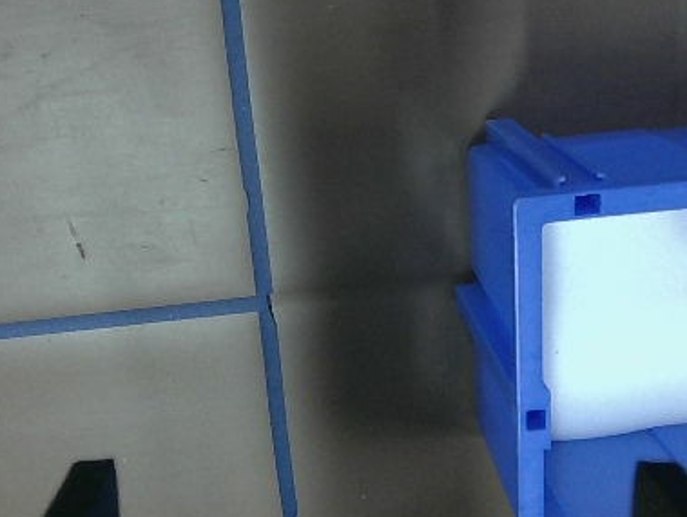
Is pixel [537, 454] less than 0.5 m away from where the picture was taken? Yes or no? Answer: Yes.
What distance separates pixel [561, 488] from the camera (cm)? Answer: 46.3 cm.
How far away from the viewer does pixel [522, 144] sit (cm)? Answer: 40.0 cm.
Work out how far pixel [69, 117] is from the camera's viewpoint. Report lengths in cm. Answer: 44.0 cm.
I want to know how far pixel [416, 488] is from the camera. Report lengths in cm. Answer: 54.0 cm.
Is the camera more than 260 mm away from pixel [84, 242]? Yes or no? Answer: Yes.
